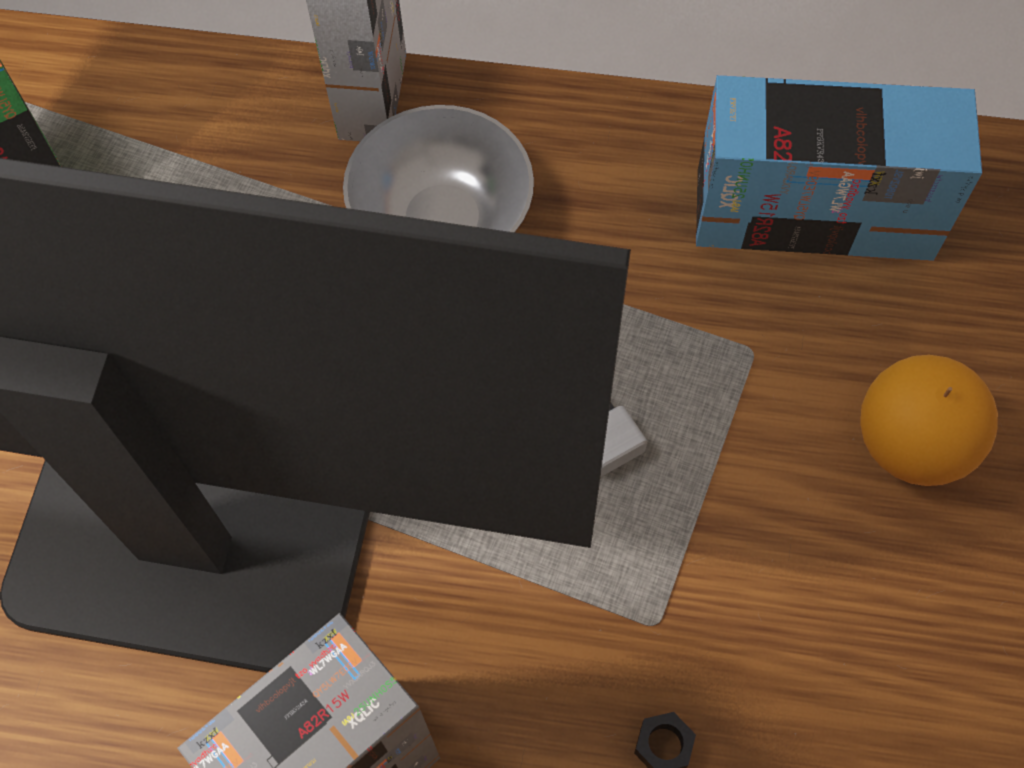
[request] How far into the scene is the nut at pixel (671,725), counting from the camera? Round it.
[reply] About 78 cm
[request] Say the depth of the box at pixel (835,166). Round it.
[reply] About 84 cm
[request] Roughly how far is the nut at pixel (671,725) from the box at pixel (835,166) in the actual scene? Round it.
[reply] About 37 cm
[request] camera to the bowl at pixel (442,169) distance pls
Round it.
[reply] About 96 cm
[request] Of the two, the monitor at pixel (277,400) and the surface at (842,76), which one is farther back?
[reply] The surface at (842,76)
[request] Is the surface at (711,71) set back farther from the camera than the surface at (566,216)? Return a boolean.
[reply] True
